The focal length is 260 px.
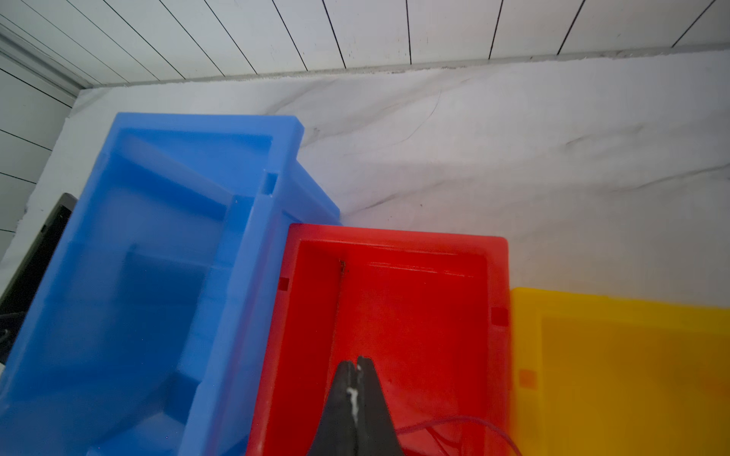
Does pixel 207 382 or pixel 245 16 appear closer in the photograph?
pixel 207 382

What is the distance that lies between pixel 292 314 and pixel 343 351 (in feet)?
0.25

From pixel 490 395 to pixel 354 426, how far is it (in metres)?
0.08

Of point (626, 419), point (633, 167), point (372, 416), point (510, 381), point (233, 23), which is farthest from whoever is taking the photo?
point (233, 23)

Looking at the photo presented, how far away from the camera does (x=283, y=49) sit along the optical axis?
11.81 inches

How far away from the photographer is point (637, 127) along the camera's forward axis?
18.5 centimetres

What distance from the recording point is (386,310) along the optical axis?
20.2 centimetres

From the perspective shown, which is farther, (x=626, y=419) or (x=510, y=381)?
(x=626, y=419)

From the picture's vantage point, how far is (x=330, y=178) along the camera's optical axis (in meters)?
0.25

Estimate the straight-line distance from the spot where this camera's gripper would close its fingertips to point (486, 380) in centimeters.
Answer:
6.0

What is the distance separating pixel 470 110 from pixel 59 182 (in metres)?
0.58

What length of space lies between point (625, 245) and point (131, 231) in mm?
351

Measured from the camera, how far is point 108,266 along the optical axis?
18.3 centimetres

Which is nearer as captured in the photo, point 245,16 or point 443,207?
point 443,207

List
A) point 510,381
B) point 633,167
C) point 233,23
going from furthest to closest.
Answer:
point 233,23, point 633,167, point 510,381

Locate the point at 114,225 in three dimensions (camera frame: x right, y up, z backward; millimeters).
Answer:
(-173, 2, -183)

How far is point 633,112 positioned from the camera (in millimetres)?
189

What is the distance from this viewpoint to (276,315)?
14.3cm

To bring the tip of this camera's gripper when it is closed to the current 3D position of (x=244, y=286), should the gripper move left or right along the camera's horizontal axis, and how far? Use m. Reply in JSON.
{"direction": "left", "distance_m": 0.051}

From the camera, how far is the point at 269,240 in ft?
0.41

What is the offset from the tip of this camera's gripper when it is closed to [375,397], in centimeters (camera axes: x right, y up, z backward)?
(0.5, 0.5, 2.2)

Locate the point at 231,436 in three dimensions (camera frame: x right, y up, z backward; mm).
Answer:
(-58, -91, -120)

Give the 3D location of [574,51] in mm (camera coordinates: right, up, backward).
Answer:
(197, 148, -228)

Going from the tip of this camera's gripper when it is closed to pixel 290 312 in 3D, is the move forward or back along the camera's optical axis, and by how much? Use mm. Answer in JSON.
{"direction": "forward", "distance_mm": 50}

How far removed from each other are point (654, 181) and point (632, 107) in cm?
5.6

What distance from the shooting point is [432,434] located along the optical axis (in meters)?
0.17

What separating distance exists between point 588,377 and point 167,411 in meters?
0.33
